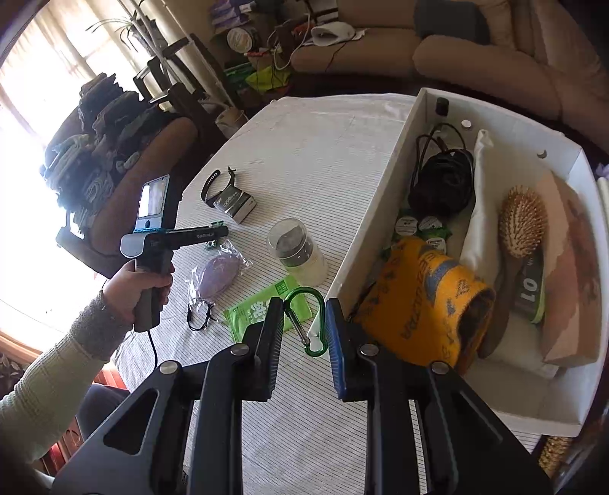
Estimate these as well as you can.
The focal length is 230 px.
1. Hey, which is nearer the camera, pixel x=351, y=273 or pixel x=252, y=312?
Pixel x=351, y=273, it seems.
2. Can you tell if pixel x=364, y=387 is more than 2 inches away from the camera?
yes
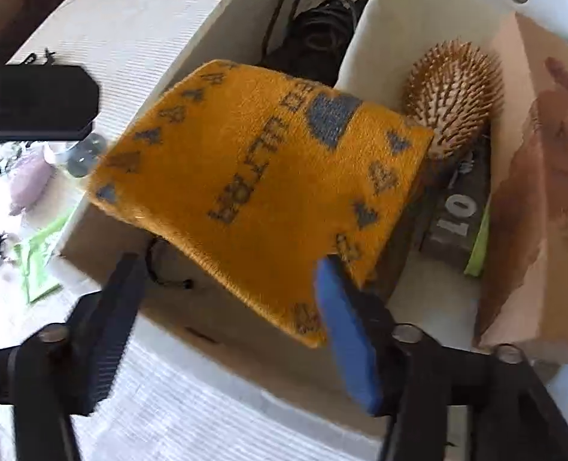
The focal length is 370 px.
3. Hey, which is nearer the camera, pixel x=248, y=350 or pixel x=170, y=213?
Pixel x=170, y=213, it seems.
4. Can you tell if pixel x=344, y=255 is more than 13 inches away from the camera?
no
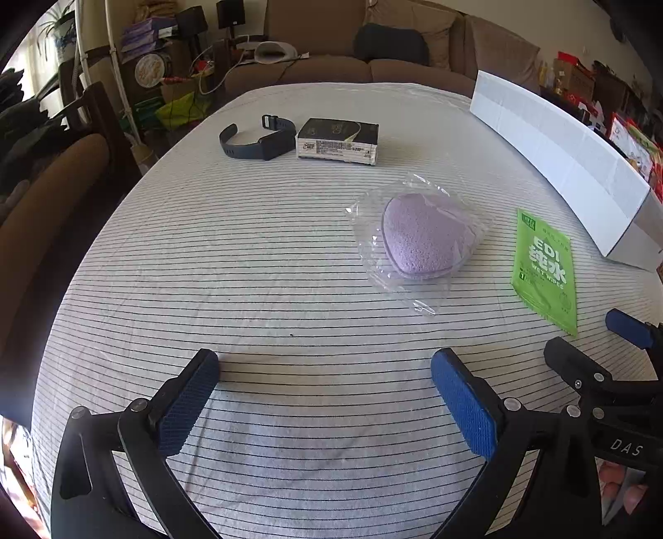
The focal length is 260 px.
5. Hey, which is nearer the camera, pixel x=313, y=169 or pixel x=253, y=320?
Pixel x=253, y=320, it seems.
6. Can you tell if pixel x=444, y=138 is more than 19 inches away from the camera?
no
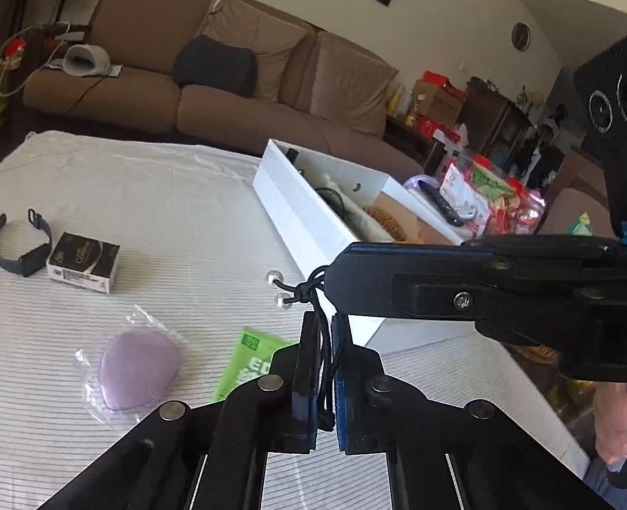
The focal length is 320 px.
7. Hey, which is nearer the camera, pixel x=89, y=362 or pixel x=542, y=453?
Pixel x=542, y=453, it seems.
8. Can you tell if pixel x=564, y=104 is more than 200 inches away from the camera?
no
